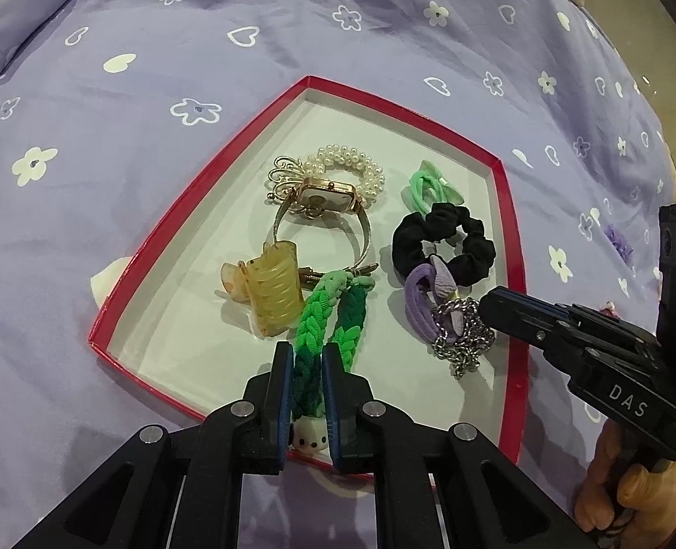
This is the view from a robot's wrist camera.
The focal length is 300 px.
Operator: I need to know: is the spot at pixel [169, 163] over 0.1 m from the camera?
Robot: yep
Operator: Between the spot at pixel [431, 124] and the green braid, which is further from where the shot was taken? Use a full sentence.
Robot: Of the pair the green braid and the spot at pixel [431, 124], the one farther out is the spot at pixel [431, 124].
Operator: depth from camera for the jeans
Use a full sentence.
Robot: I don't see the jeans anywhere in the frame.
